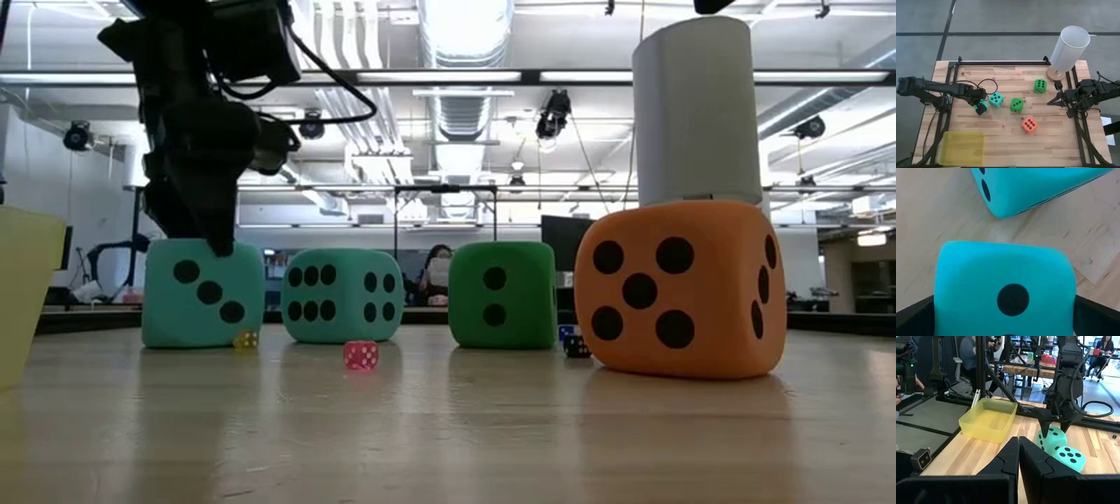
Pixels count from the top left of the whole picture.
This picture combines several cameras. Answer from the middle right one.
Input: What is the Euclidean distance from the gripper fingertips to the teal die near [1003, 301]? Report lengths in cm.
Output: The separation between the fingertips and the teal die near [1003, 301] measures 2.0 cm.
